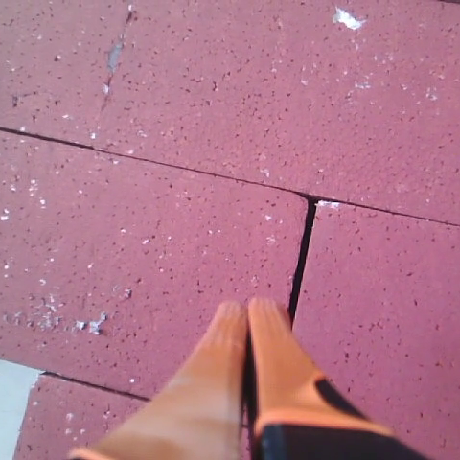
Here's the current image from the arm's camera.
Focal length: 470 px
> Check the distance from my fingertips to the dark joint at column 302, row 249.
13.0 centimetres
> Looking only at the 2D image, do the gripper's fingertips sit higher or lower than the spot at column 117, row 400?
higher
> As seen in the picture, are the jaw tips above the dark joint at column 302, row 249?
no
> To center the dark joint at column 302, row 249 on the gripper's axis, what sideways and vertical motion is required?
right: 2.8 centimetres and down: 3.4 centimetres
